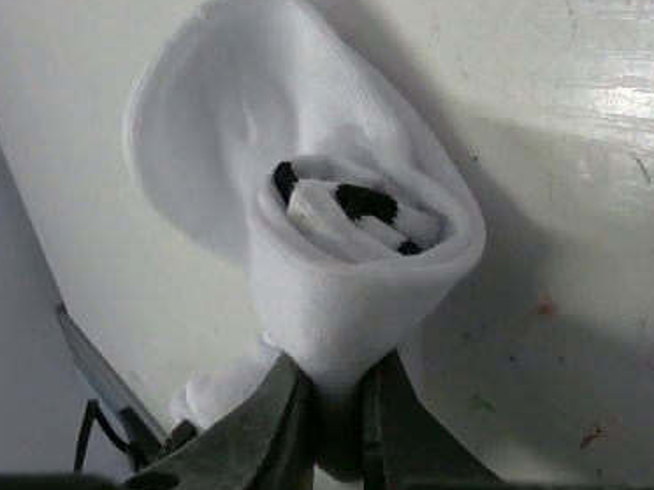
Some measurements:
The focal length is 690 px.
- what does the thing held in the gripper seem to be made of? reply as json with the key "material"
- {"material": "fabric"}
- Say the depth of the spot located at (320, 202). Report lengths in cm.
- approx. 12.5 cm
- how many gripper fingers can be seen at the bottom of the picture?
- two fingers
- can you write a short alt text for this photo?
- a dark gripper pinches a bundle of white fabric with black patches over a pale, marked surface.
